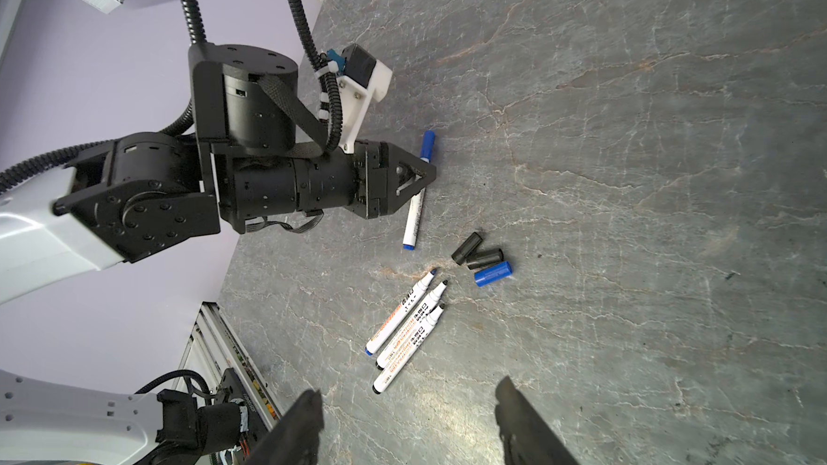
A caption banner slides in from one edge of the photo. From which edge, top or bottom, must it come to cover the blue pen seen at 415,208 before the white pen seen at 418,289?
top
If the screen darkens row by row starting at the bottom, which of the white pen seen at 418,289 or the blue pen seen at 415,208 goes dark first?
the white pen
